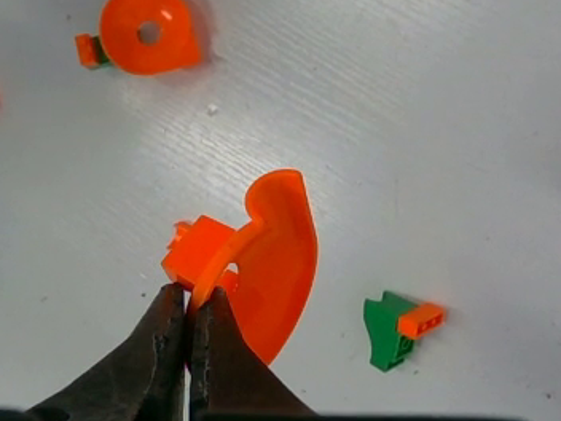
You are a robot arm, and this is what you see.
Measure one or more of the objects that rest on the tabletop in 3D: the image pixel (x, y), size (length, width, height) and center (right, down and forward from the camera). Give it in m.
- green plastic block: [389, 348], [0.033, 0.021, 0.020], [0.053, 0.058, 0.306] m

